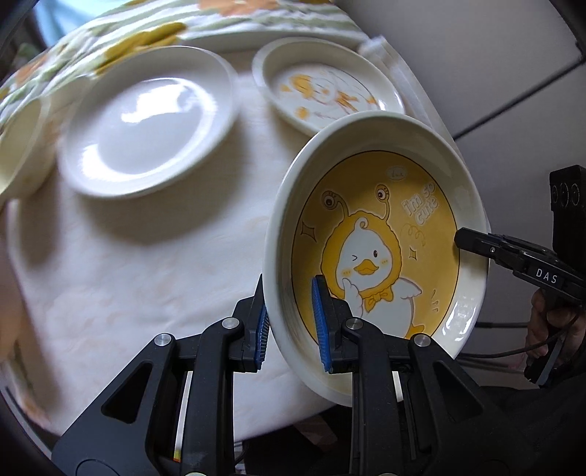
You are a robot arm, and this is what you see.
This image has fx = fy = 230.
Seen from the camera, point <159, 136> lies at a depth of 18.3 centimeters.
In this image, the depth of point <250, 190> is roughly 19.9 centimeters.
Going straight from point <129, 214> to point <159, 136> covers 8.3 centimeters.
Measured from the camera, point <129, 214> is 16.2 centimeters away.
